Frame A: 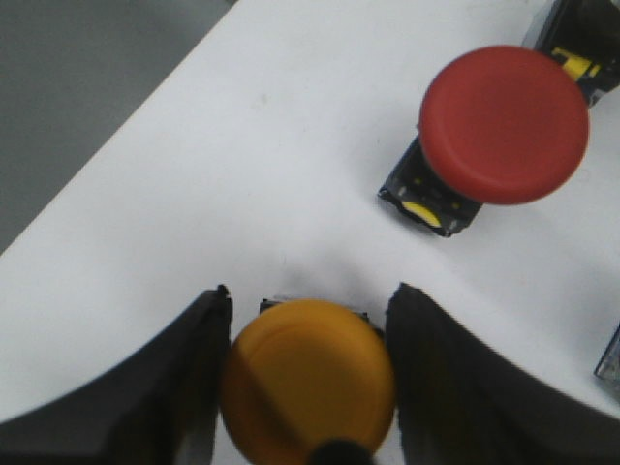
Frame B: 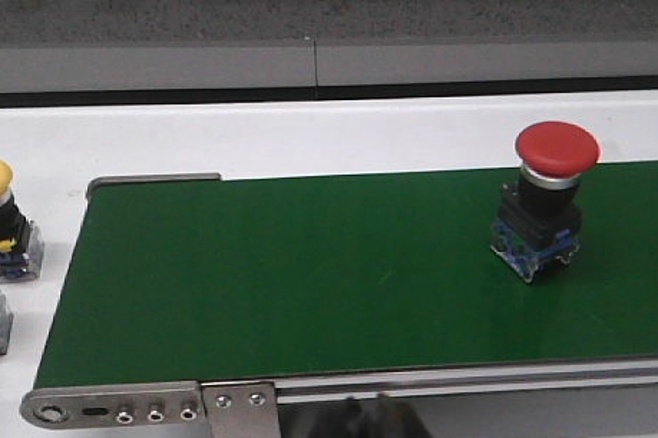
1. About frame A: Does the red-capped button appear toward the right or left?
right
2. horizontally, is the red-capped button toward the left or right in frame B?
right
